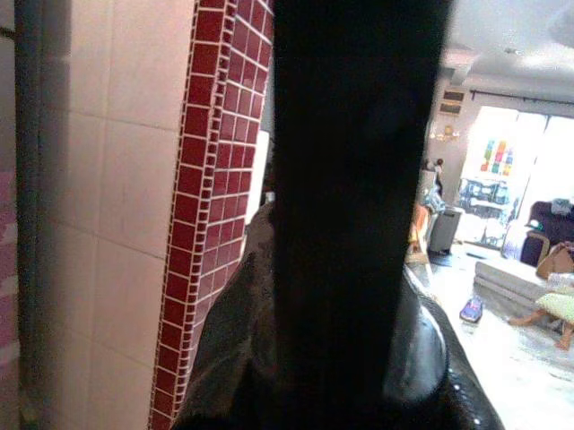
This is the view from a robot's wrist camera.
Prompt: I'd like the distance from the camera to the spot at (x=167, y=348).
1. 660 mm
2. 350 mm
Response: 1

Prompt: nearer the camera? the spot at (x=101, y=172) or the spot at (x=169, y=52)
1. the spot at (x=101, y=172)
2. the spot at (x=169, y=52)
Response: 2

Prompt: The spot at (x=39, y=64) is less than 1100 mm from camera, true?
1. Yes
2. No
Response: 1

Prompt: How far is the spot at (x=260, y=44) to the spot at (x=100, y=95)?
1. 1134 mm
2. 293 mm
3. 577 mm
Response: 2

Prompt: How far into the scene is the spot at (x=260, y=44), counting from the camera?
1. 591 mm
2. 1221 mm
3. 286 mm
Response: 1

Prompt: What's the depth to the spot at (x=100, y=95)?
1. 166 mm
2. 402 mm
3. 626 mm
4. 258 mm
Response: 3

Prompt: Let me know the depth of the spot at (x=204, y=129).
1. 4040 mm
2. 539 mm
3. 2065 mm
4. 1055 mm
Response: 2

